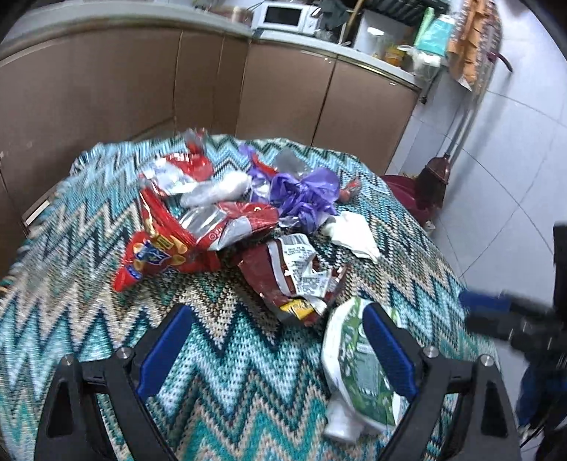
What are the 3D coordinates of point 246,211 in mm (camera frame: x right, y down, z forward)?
(-35, -18, 214)

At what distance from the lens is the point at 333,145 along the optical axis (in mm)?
1169

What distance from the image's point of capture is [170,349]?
7.9 cm

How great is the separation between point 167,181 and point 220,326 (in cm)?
18.6

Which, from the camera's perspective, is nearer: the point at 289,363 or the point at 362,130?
the point at 289,363

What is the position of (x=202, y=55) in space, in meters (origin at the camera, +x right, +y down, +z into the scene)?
(-0.280, -0.622, 0.588)

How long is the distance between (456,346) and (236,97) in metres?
1.275

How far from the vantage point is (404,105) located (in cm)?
91.7

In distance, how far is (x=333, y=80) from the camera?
934 millimetres

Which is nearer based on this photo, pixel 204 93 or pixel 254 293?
pixel 254 293

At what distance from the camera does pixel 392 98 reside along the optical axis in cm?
91.6

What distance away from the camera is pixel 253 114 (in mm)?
1137

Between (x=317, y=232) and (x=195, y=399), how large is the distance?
220 millimetres

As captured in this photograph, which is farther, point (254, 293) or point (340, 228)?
point (340, 228)

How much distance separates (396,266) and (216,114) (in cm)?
97.4

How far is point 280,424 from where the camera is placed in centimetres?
11.7

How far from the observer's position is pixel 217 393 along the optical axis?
0.125m

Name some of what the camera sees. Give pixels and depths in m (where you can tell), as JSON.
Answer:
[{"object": "white tissue", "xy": [351, 232], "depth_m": 0.269}, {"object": "crumpled purple bag", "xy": [303, 195], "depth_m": 0.253}, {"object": "tiled wall", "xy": [522, 139]}, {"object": "green-and-white packet", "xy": [359, 369], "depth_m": 0.144}, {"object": "zigzag-patterned cloth", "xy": [244, 380], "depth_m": 0.137}, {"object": "dark red wrapper", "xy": [292, 277], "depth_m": 0.195}]
